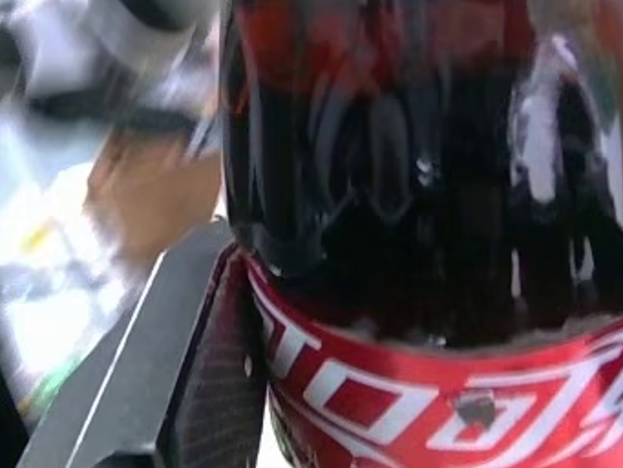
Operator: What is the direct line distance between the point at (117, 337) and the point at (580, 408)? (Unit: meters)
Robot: 0.042 meters
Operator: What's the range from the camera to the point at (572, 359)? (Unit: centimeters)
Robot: 6.1 centimeters
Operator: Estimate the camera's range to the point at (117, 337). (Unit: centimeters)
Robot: 6.9 centimeters
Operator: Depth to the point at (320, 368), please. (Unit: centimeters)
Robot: 6.8 centimeters
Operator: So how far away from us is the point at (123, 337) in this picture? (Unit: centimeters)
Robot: 6.9 centimeters
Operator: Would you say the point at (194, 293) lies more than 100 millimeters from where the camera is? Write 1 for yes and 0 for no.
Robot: 0
